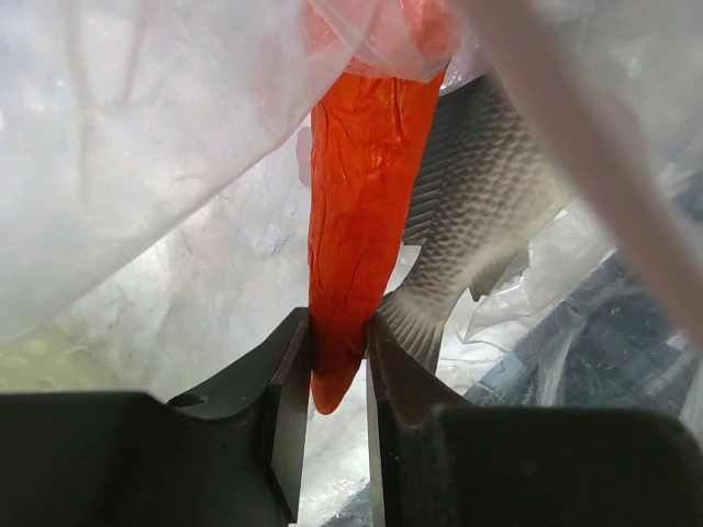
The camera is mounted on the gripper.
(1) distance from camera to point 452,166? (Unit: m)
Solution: 0.195
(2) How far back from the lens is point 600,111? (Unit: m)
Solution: 0.211
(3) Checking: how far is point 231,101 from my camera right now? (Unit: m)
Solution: 0.197
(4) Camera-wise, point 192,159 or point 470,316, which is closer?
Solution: point 192,159
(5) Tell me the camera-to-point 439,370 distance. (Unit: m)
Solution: 0.261
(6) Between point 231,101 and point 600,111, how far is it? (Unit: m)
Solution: 0.179
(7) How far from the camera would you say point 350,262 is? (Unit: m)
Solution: 0.118
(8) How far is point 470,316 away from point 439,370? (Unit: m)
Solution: 0.039
